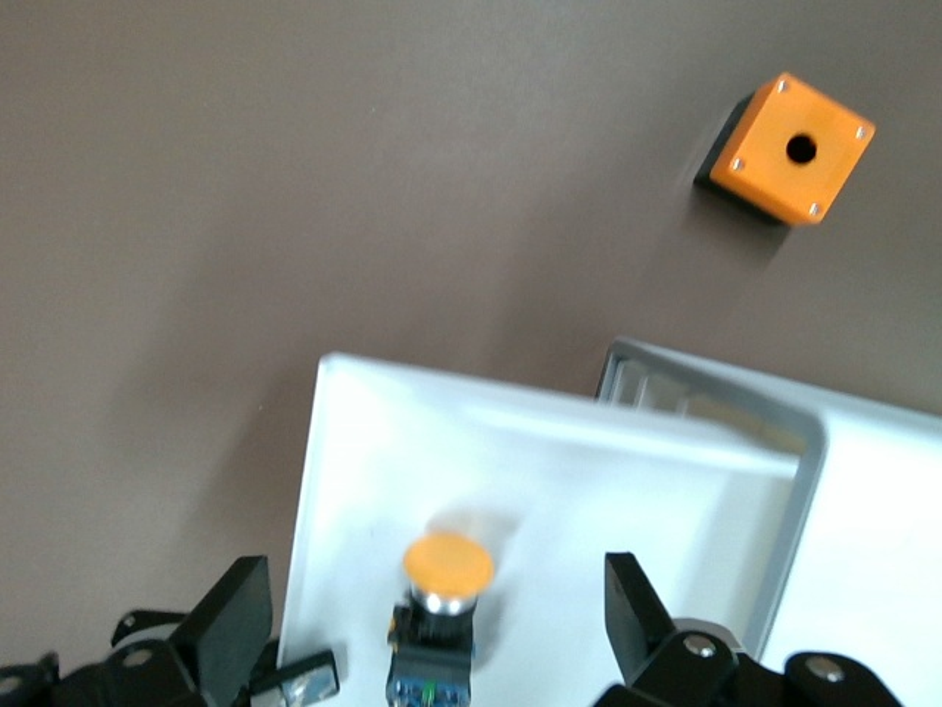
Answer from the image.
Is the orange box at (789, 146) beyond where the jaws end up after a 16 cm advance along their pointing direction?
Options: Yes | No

Yes

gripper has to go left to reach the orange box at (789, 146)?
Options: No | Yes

No

